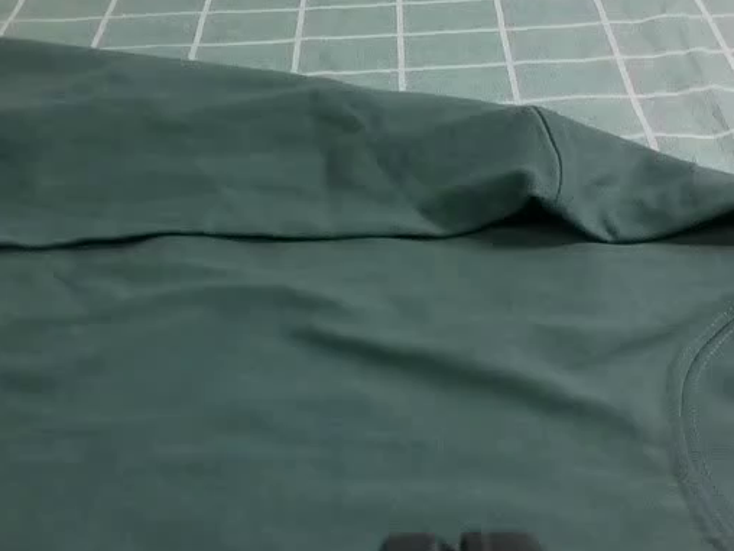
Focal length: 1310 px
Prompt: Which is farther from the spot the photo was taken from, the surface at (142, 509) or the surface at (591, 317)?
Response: The surface at (591, 317)

